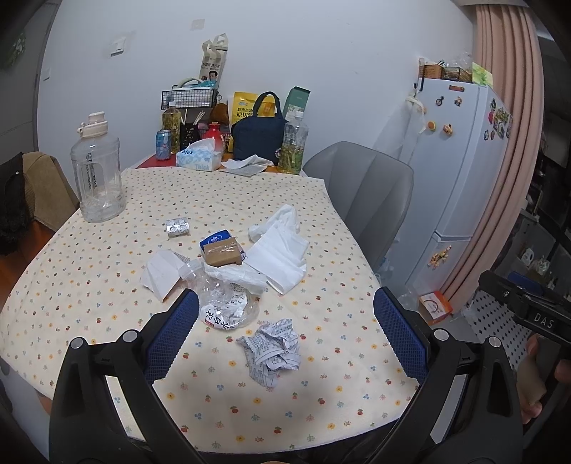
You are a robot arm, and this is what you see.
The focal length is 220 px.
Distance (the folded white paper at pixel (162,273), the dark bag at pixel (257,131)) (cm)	66.4
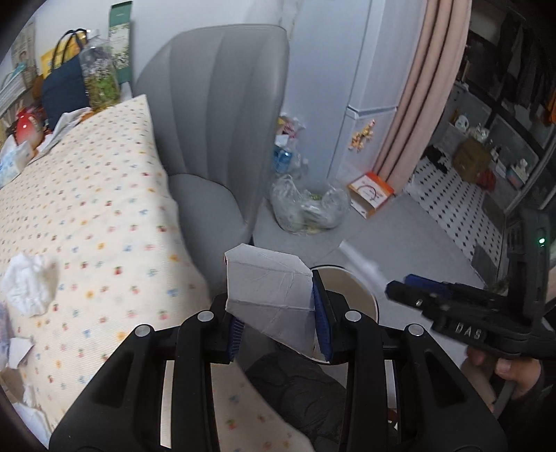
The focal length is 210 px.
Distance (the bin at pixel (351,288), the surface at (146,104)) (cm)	66.9
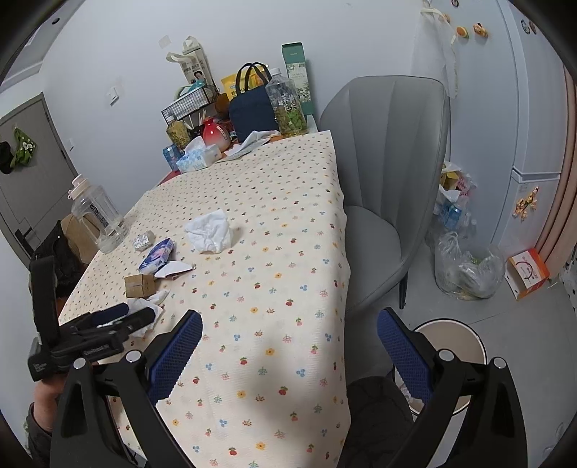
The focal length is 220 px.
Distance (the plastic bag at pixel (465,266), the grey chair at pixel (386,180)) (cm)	53.3
